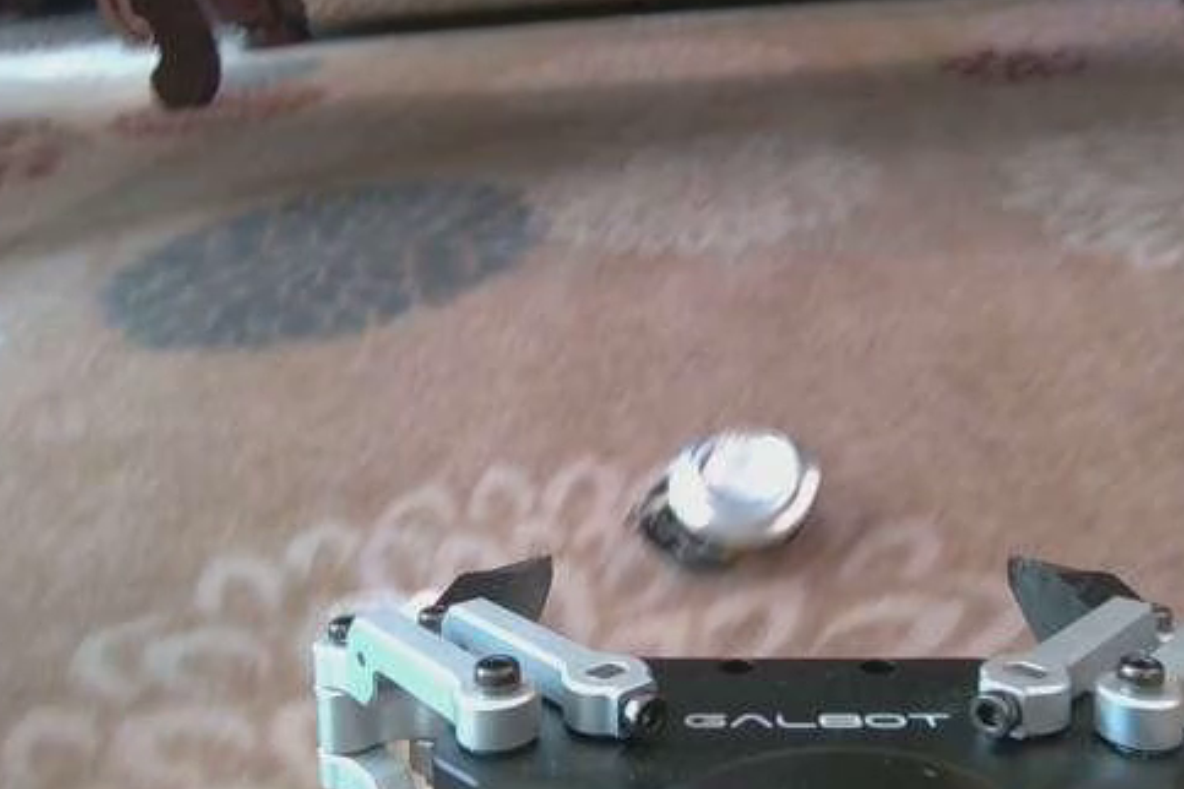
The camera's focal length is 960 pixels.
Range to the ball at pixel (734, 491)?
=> About 42.4 centimeters from the camera.
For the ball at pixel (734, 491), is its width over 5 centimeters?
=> yep
